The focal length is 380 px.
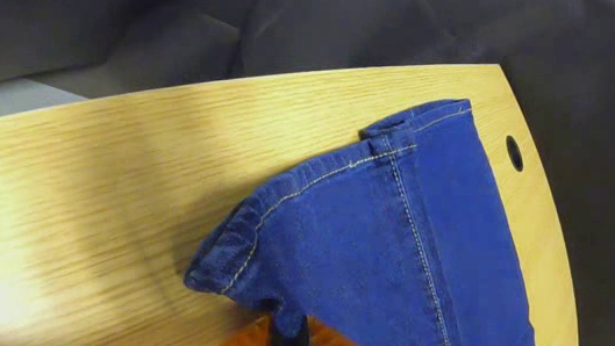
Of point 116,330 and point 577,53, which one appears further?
point 577,53

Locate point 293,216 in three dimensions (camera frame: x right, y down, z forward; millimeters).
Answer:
(-8, 27, 203)

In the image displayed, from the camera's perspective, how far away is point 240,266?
0.170m

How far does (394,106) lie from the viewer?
313 millimetres

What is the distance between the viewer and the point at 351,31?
2.204 ft

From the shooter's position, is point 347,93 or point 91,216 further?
point 347,93

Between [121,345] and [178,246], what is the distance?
59 millimetres

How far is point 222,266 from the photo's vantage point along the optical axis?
0.536 ft

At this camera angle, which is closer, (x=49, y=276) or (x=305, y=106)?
(x=49, y=276)

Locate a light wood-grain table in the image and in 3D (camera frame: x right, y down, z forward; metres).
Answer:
[37, 228], at (-0.110, 0.027, 0.122)

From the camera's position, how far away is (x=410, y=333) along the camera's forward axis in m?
0.234

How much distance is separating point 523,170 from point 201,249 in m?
0.514

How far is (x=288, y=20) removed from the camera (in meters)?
0.681

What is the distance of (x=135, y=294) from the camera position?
142 mm

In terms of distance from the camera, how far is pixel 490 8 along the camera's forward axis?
0.546 metres

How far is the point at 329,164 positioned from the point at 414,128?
0.384ft

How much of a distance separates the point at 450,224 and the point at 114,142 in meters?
0.270

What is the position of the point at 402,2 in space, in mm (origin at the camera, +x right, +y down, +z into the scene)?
(178, -353, 601)
